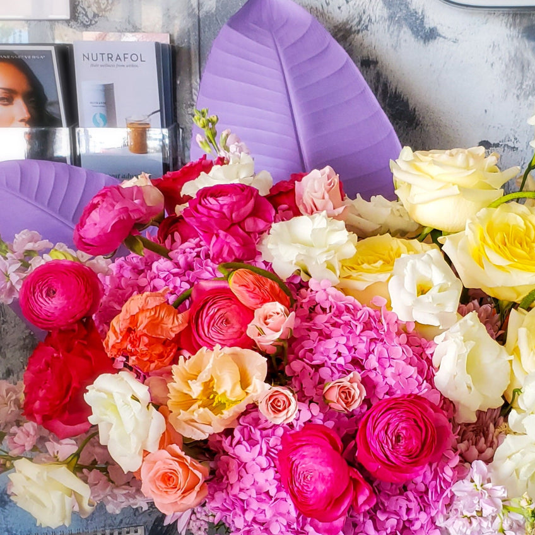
Prompt: How far from the camera would you say the magenta ranunculus near [322, 478] is? Use m. Just the number.
Response: 0.846

Prompt: Estimate the camera's range to the spot at [392, 212]. Use m. Just the number.
Response: 0.998

Prompt: Depth reading at the spot at [61, 179]? Use m. Just the number.
Response: 1.088

Prompt: Guess how far the spot at [175, 293] is from the lens. Use m. Just the number.
Response: 0.924

Prompt: Straight-line distance, the magenta ranunculus near [322, 478] to the spot at [483, 199]? Use m. Just the number.
Response: 0.271

Prompt: Tell me how far it is between the spot at [61, 179] and the spot at [175, 293]. Use m. Just the number.
Response: 0.251

